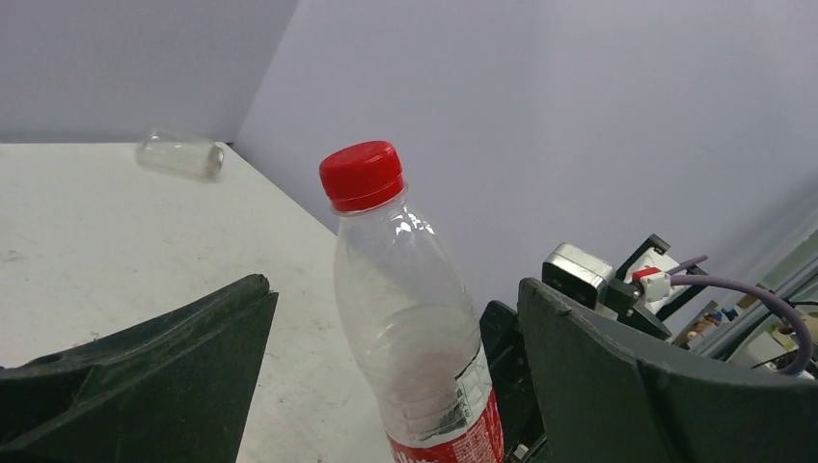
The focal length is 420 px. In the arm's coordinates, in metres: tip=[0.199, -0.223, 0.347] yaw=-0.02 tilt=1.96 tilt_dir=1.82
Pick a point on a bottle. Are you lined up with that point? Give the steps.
Bottle: pixel (410, 325)
Where the gripper would land if it went straight down: below the picture
Error right in the picture ≈ 0.021 m
Error up in the picture ≈ 0.014 m
Picture right, in the arm's axes = (cos(yaw), sin(yaw)) = (cos(-0.02), sin(-0.02)) = (1.000, -0.020)
Picture up, in the arm's axes = (-sin(yaw), cos(yaw)) = (0.020, 1.000)
Move = error right * picture right + error up * picture up = 0.021 * (1.000, -0.020) + 0.014 * (0.020, 1.000) = (0.021, 0.014) m
Target = tip + move = (0.199, -0.223) + (0.021, 0.014) = (0.220, -0.209) m
Length of the move = sqrt(0.021^2 + 0.014^2) = 0.025 m
Lined up (within 0.02 m)? 0.025 >= 0.02, so no
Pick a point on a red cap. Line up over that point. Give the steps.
Red cap: pixel (362, 173)
Where the gripper would land if it went straight down: below the picture
Error right in the picture ≈ -0.028 m
Error up in the picture ≈ 0.016 m
Picture right, in the arm's axes = (cos(yaw), sin(yaw)) = (cos(-0.02), sin(-0.02)) = (1.000, -0.020)
Picture up, in the arm's axes = (-sin(yaw), cos(yaw)) = (0.020, 1.000)
Move = error right * picture right + error up * picture up = -0.028 * (1.000, -0.020) + 0.016 * (0.020, 1.000) = (-0.028, 0.017) m
Target = tip + move = (0.199, -0.223) + (-0.028, 0.017) = (0.171, -0.206) m
Length of the move = sqrt((-0.028)^2 + 0.017^2) = 0.033 m
Lined up before the move (within 0.02 m)? 0.033 >= 0.02, so no
